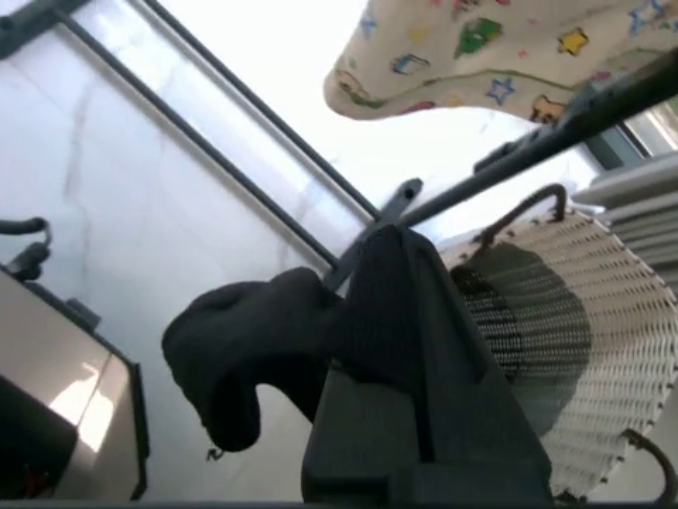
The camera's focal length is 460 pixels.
i need the depth for point x=180, y=143
Round it. Tell me briefly.
=> Approximately 0.78 metres.
Could you estimate how far point x=28, y=291 is from the camera? Round it. Tell me briefly.
=> 0.55 metres or so.
Point x=545, y=395 is how far from point x=180, y=143? Round it. Tell me briefly.
=> About 0.77 metres apart.
Which of point x=326, y=50 and point x=125, y=347 is at the greater distance from the camera? Tell me briefly.
=> Point x=326, y=50 is more distant.
is point x=630, y=157 more distant from the lens than point x=545, y=395
(Y/N)
=> Y
